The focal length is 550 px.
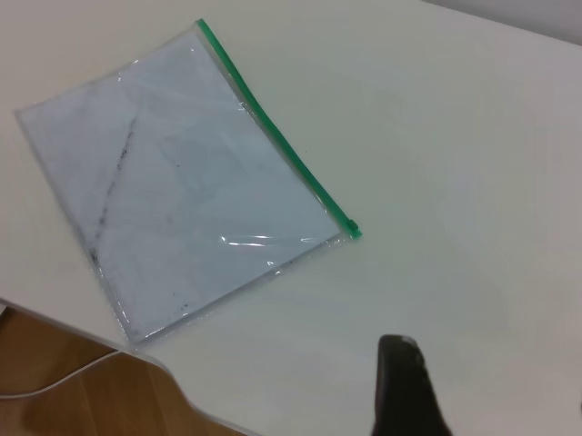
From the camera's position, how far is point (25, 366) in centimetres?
130.0

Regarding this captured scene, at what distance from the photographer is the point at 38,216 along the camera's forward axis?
54.0 cm

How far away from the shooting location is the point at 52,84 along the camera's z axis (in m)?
0.63

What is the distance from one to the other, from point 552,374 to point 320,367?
198 millimetres

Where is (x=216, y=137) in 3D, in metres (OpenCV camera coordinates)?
(-0.075, -0.092, 0.599)

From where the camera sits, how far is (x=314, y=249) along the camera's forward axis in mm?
532

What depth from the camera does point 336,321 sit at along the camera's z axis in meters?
0.49

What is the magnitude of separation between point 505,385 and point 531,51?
0.43 metres

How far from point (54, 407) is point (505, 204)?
1.10 metres

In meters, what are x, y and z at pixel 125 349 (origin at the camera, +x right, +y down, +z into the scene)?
(-0.138, 0.109, 0.478)

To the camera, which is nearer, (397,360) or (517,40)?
(397,360)

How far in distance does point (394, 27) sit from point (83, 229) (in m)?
0.45

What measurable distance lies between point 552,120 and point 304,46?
0.30 m

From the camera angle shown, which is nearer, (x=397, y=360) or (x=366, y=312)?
(x=397, y=360)

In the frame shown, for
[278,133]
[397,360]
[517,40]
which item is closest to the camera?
[397,360]

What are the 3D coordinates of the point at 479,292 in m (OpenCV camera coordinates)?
(0.179, 0.064, 0.514)

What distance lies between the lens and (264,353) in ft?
1.56

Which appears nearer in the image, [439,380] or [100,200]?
[439,380]

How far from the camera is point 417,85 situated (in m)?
0.65

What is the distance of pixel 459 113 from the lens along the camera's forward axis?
0.63 metres

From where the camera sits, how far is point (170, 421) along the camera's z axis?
1.24 metres

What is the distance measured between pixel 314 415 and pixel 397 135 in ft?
1.03

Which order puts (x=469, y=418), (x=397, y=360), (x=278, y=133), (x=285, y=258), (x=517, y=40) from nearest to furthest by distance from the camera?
1. (x=397, y=360)
2. (x=469, y=418)
3. (x=285, y=258)
4. (x=278, y=133)
5. (x=517, y=40)
